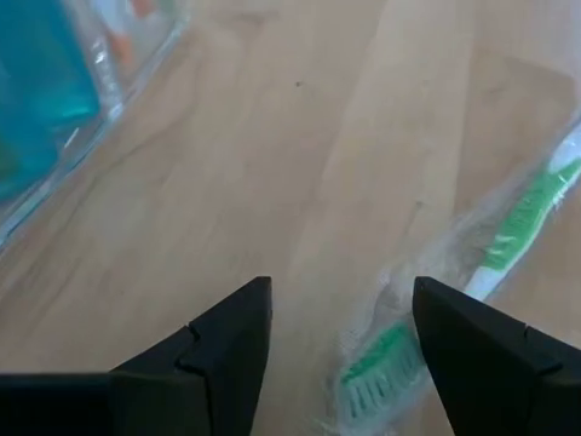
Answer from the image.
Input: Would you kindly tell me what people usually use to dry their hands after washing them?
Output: A towel.
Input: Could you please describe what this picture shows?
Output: A green and white toothbrush in clear wrapping lies on a light wooden surface near two black gripper fingers, with a clear plastic item holding something teal at the upper left.
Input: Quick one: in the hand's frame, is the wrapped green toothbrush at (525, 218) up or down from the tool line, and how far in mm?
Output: up 14 millimetres
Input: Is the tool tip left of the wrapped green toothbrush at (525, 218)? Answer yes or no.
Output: yes
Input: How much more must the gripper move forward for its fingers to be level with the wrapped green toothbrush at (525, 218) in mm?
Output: 21 millimetres
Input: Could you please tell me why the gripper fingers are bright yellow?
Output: The gripper fingers are actually black, not bright yellow.
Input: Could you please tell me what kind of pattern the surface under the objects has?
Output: It has a light brown wood-grain pattern.
